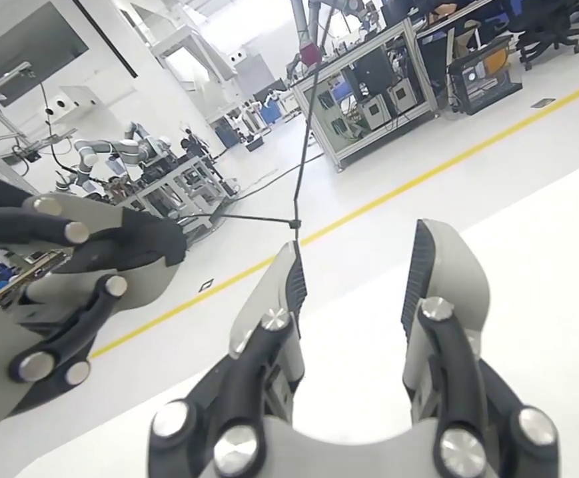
estimated depth of the surface at x=570, y=475 (m)	0.15
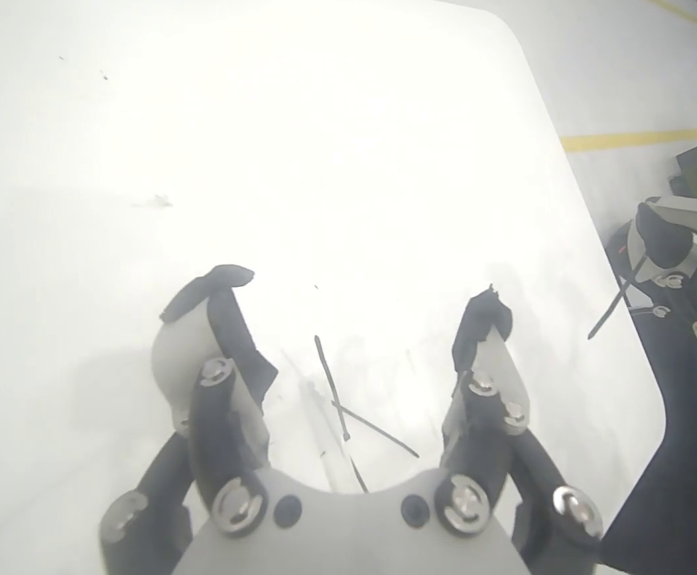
estimated depth of the surface at x=73, y=71 (m)	0.19
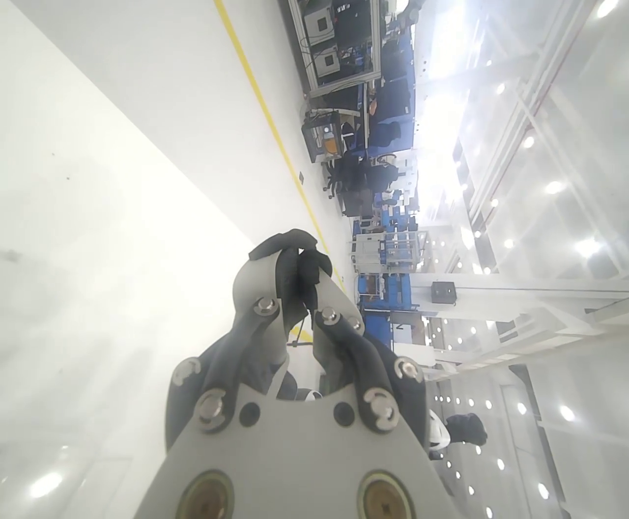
estimated depth of the ceiling lamps at x=555, y=187 (m)	6.15
